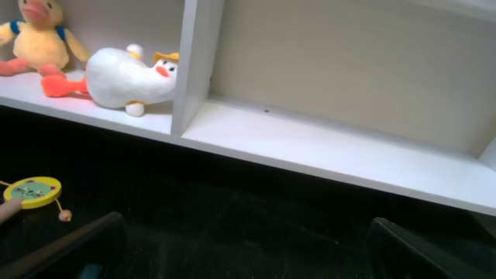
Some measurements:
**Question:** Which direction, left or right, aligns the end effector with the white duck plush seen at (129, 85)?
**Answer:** left

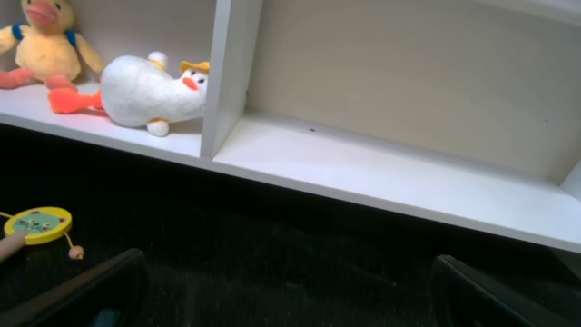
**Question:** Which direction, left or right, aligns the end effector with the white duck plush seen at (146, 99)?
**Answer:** left

